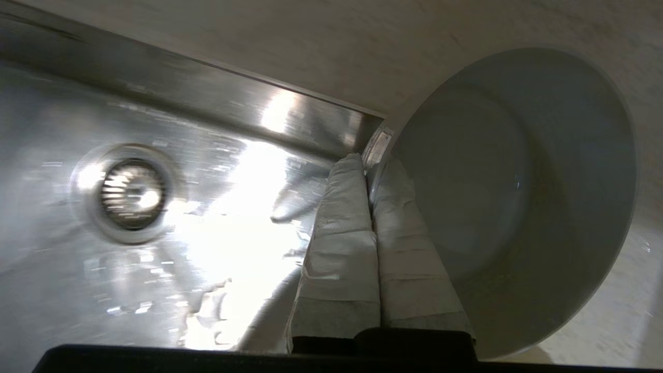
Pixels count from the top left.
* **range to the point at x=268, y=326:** 398 mm
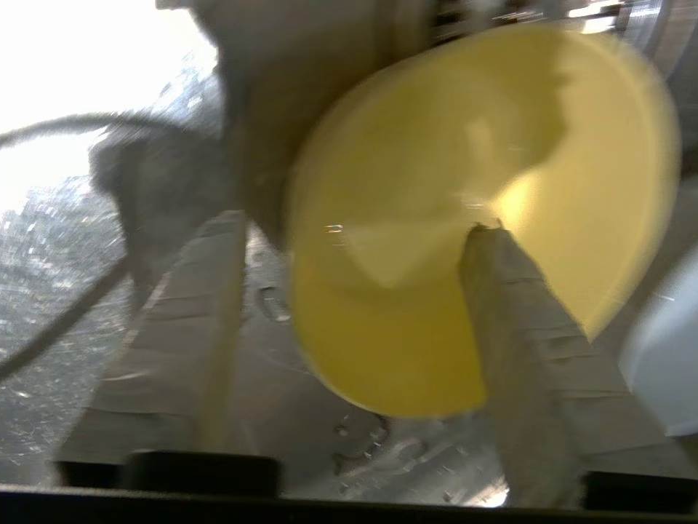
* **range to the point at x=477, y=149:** 177 mm
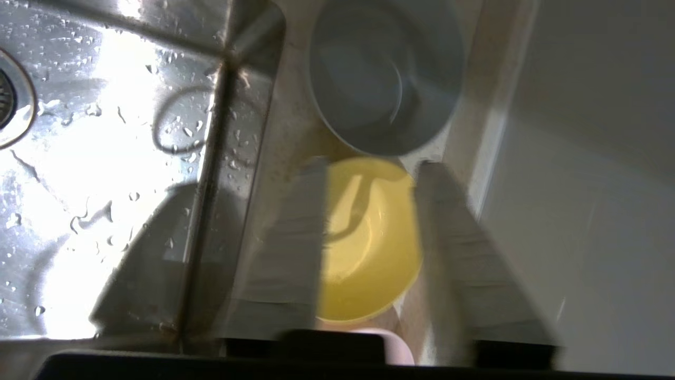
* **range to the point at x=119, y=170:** 403 mm
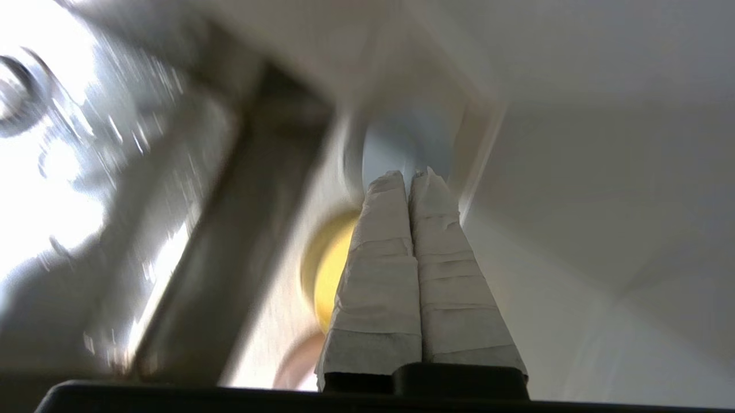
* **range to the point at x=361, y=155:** 401 mm
